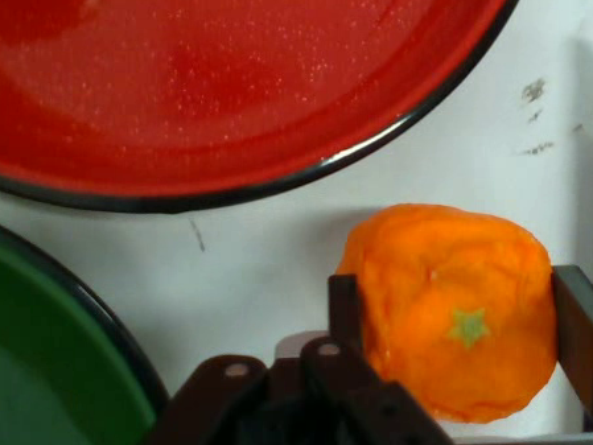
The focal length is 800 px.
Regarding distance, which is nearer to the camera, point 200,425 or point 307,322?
point 200,425

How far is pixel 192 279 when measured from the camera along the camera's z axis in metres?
0.25

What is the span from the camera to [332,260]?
25.2 centimetres

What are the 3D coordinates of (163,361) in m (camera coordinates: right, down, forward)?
(-0.041, 0.043, 0.248)

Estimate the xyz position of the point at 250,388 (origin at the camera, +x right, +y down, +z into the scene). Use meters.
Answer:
(-0.008, 0.028, 0.133)

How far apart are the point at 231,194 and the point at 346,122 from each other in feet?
0.14

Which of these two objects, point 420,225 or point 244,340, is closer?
point 420,225

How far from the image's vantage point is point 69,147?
24.5 cm

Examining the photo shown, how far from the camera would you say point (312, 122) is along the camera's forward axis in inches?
9.76

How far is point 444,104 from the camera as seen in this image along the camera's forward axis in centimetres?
26.2

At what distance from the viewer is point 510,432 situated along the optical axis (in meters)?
0.24

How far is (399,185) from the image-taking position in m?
0.26

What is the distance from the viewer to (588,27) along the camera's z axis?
0.27 metres

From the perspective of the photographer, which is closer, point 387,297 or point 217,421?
point 217,421

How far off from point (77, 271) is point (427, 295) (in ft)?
0.39

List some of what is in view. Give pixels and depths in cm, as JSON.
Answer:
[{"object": "orange fruit", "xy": [452, 346], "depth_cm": 18.0}, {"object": "green plate", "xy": [11, 406], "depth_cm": 23.9}, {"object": "red plate", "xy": [235, 62], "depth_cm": 25.9}]

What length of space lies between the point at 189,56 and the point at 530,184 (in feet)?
0.39

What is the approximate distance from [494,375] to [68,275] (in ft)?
0.39
